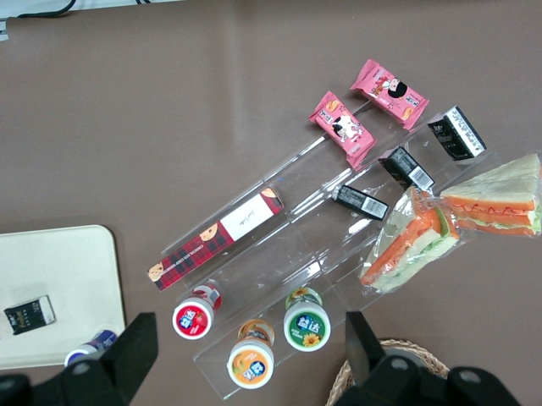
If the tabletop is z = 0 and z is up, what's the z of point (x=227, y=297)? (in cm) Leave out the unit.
0.0
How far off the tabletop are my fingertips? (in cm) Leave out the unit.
45.5
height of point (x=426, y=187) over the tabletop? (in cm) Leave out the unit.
13.9
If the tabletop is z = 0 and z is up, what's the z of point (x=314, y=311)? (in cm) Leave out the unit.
23.2
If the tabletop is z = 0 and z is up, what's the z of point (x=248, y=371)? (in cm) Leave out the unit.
23.2
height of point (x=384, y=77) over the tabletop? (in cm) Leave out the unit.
6.4
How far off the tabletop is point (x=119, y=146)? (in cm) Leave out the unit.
0.0
